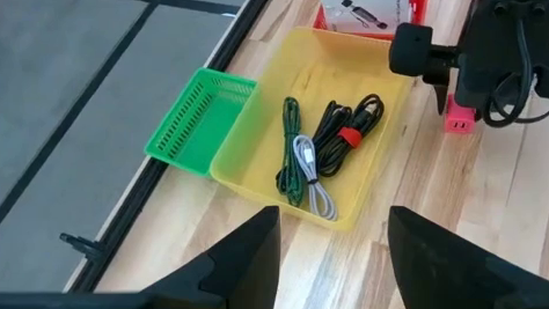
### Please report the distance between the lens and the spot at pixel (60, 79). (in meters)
2.123 meters

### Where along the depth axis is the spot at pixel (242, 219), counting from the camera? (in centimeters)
49.8 centimeters

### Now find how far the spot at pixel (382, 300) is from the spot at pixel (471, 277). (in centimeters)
37.8 centimeters

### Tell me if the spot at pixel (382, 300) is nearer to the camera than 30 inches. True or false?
True

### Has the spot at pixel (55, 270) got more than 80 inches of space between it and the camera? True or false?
False

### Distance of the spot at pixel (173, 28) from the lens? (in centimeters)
208.7 centimeters

